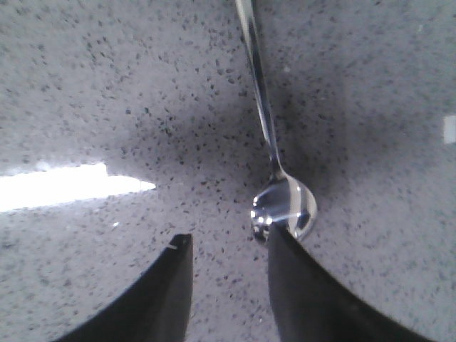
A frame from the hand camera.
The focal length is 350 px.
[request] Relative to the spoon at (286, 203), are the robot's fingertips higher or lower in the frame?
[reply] Lower.
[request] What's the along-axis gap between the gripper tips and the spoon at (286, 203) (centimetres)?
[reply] 7.1 centimetres.
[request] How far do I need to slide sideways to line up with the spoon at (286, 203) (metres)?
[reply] Right: 0.029 metres.
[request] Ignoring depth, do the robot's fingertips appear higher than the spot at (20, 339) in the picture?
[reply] Yes.
